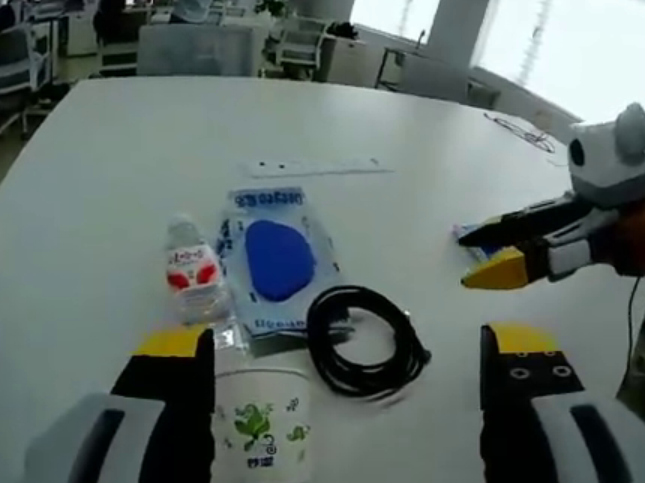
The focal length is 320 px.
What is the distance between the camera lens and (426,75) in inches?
59.82

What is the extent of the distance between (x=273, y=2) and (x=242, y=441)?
3.778 meters

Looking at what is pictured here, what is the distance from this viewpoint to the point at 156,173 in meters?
0.427

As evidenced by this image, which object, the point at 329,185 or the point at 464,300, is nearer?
the point at 464,300

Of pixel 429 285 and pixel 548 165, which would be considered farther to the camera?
pixel 548 165

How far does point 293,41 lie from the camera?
9.186 ft

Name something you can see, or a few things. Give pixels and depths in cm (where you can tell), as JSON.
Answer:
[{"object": "coiled black cable", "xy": [362, 338]}, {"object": "small water bottle", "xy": [192, 270]}, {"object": "clear bag", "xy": [275, 255]}, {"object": "paper cup", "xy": [263, 426], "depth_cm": 16.9}, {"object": "white power strip", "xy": [311, 167], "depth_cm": 53.7}, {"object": "table", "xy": [86, 180], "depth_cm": 37.1}]

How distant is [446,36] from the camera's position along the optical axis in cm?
248.0

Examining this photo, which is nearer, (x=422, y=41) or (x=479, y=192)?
(x=479, y=192)

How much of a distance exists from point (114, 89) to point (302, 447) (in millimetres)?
903

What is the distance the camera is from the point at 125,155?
44.3cm

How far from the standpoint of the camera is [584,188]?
19.1 cm

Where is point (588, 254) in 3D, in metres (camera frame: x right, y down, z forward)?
(0.189, 0.018, 0.168)

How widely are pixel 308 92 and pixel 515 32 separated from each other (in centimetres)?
235.3

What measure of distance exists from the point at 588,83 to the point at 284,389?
2.648 m

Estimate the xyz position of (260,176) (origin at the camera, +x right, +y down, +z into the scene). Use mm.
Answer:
(-98, -100, 481)

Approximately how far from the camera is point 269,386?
0.612 ft

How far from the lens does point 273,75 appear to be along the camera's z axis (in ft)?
10.027
